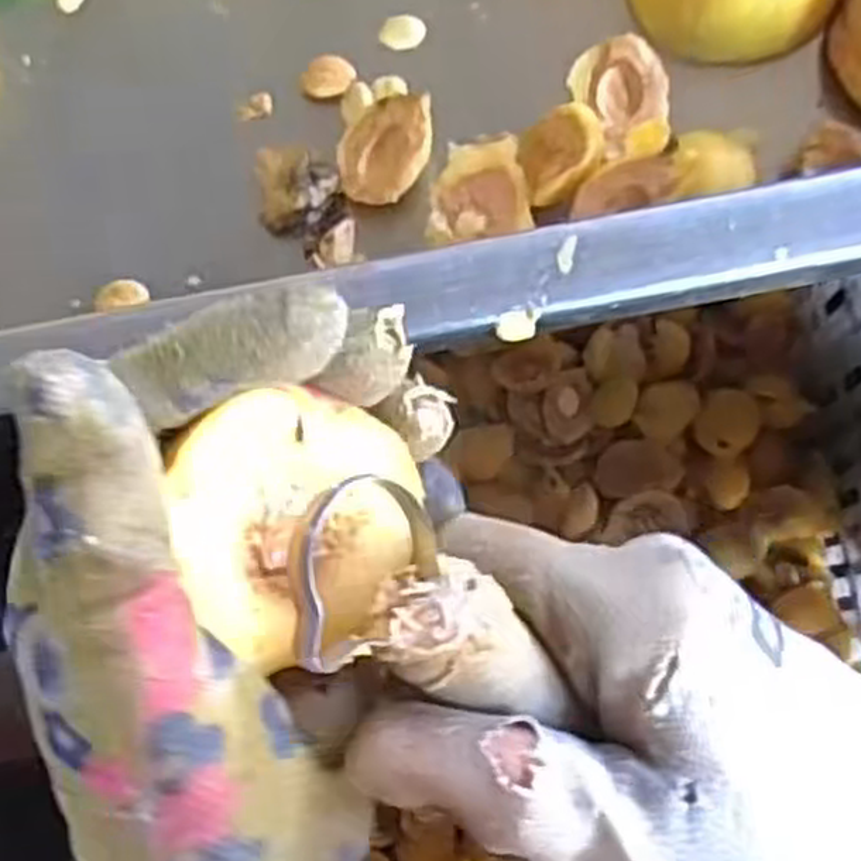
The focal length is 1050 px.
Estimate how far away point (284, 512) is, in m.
0.191
